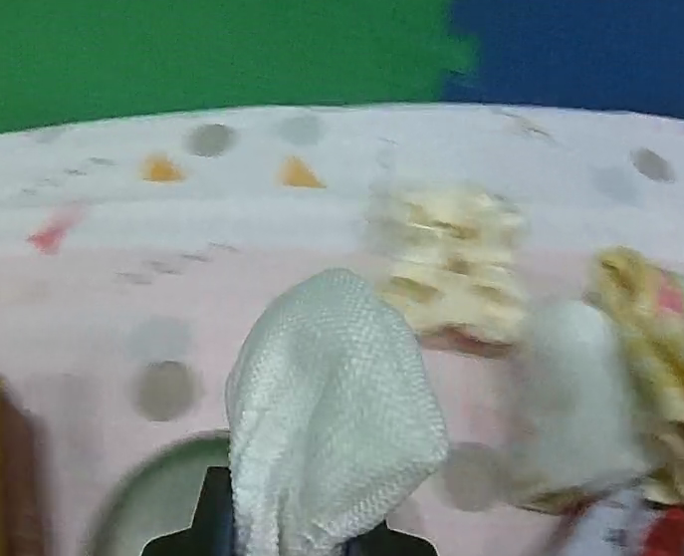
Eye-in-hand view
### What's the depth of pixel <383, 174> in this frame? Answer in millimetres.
359 mm

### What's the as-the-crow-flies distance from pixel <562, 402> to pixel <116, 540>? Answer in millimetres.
173 mm

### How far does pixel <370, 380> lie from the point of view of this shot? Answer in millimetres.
114 mm

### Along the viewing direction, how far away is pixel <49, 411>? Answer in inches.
10 in

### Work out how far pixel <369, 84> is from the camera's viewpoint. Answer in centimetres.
41 cm

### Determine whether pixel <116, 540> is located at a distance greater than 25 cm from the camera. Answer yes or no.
No

